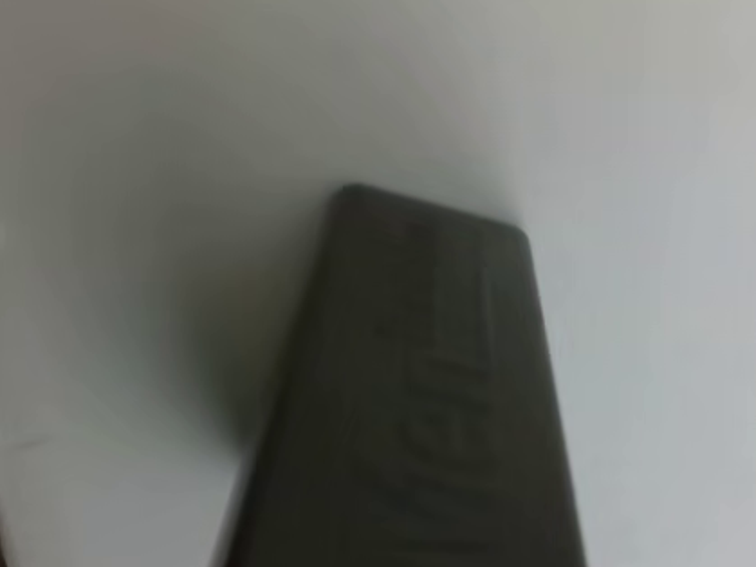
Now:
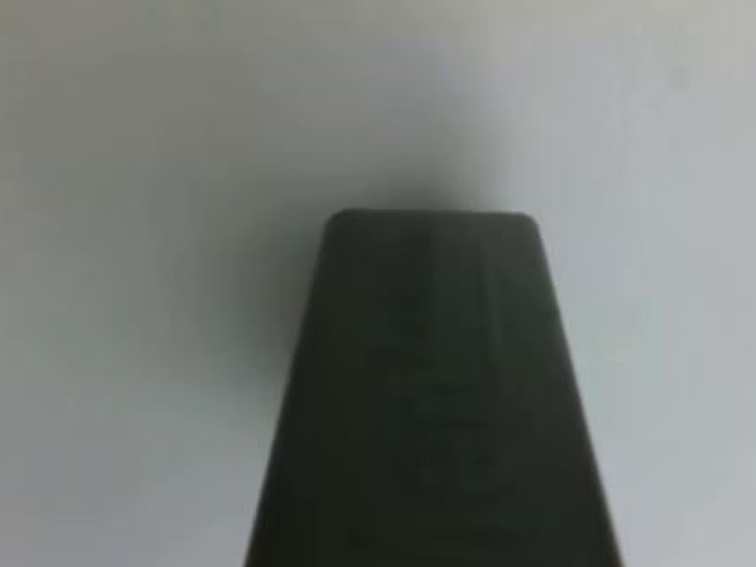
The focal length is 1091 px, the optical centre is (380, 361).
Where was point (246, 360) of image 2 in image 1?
hidden
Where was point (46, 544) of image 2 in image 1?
[170, 535]
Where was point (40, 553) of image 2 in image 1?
[164, 545]
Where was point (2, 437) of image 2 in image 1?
[128, 419]
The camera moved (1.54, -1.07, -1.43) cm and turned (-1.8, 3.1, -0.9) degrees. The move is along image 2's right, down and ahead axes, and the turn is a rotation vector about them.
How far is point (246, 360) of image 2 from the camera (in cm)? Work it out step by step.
Same point in image 1: hidden, so can't triangulate
Depth by eye ≈ 19.4 cm
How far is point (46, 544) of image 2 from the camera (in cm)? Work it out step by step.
Same point in image 1: (170, 535)
Lens distortion: small
With the camera's turn undone = (170, 535) rotated by (1.8, -3.1, 0.9) degrees = (107, 498)
Parallax in x = 107 - 46 = 61 px
Pixels from centre = 107 - 380 = -273 px
Depth = (focal length × move right - pixels from centre × move ahead) / parallax = (1091 × 1.54 - (-273) × (-1.43)) / 61 = (1680.14 - 390.39) / 61 = 1289.75 / 61 = 21.1 cm
